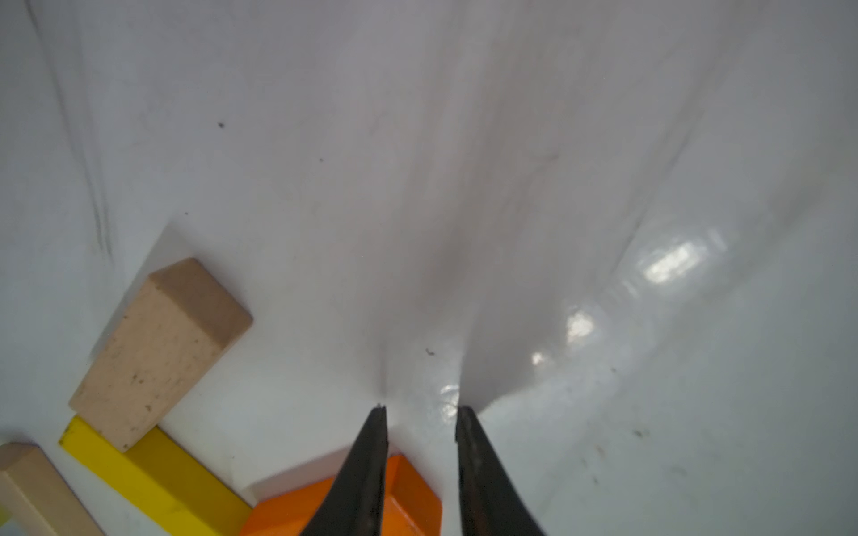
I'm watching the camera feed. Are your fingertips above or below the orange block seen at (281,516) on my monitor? above
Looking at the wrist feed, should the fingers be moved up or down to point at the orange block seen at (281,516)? down
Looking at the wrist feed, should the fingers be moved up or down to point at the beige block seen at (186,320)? up
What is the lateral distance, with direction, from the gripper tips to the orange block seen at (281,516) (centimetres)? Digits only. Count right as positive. -5.6
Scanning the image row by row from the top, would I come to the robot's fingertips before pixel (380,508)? yes
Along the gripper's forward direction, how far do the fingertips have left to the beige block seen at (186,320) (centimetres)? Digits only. 0.5
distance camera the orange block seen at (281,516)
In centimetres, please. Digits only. 12.1
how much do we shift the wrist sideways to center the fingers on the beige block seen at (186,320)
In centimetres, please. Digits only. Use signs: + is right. -6.7
